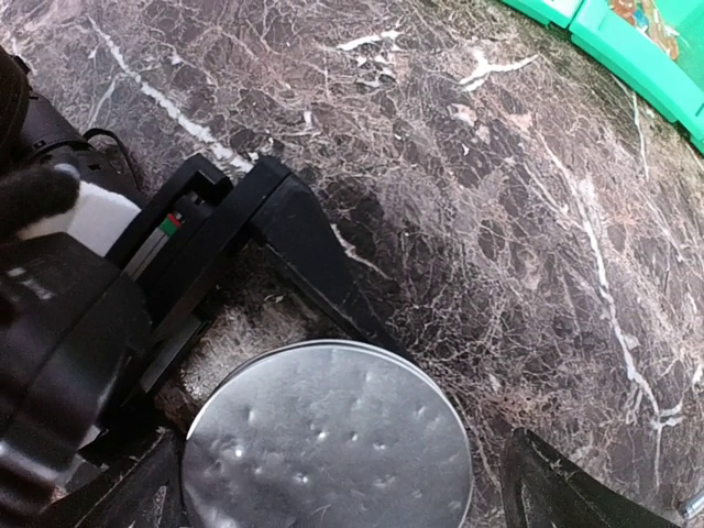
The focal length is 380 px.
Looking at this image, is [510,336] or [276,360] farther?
[510,336]

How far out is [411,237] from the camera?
17.0cm

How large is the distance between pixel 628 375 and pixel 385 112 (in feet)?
0.643

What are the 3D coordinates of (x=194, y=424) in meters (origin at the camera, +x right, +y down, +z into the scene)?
(-0.039, 0.042, 0.088)

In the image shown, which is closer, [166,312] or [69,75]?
[166,312]

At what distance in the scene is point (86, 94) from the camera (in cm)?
18.1

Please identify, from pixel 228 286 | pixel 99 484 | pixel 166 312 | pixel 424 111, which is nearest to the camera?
pixel 99 484

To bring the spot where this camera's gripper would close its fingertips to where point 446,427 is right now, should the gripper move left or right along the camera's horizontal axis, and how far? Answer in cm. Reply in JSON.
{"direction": "right", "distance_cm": 2.8}

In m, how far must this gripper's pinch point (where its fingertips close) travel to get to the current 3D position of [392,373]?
0.027

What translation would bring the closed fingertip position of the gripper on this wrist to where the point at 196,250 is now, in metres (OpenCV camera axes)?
(-0.039, -0.056, 0.002)

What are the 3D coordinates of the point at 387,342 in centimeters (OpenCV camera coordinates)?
(1.4, 2.5, 11.7)

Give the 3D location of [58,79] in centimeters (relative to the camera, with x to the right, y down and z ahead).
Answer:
(-19.2, -12.5, 18.4)

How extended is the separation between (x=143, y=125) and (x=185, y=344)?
0.406 feet

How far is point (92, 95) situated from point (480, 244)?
9.41 inches

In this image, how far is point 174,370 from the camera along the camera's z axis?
0.148m

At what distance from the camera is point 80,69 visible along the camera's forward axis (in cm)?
18.5

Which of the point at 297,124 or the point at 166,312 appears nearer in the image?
the point at 166,312

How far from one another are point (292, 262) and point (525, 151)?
151 mm

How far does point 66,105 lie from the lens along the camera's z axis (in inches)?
7.08

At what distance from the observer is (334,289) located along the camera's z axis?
107 mm

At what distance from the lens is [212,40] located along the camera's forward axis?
190 mm

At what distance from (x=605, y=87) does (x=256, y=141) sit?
0.762 feet

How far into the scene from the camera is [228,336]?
0.521 ft

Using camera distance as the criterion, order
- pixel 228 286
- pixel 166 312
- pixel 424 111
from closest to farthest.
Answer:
pixel 166 312 → pixel 228 286 → pixel 424 111

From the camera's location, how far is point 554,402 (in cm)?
15.8

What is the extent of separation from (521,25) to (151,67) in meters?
0.242

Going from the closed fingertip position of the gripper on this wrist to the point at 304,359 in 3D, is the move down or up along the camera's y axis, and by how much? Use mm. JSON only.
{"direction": "up", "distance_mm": 28}
